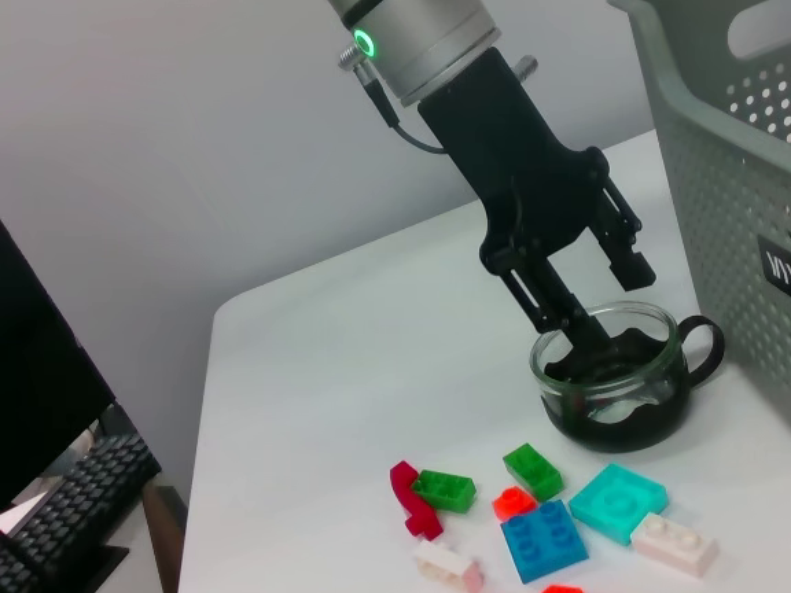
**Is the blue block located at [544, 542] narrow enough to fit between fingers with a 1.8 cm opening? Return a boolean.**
false

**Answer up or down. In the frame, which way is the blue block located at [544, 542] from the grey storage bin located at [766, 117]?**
down

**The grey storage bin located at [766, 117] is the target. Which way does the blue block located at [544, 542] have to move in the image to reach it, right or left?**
right

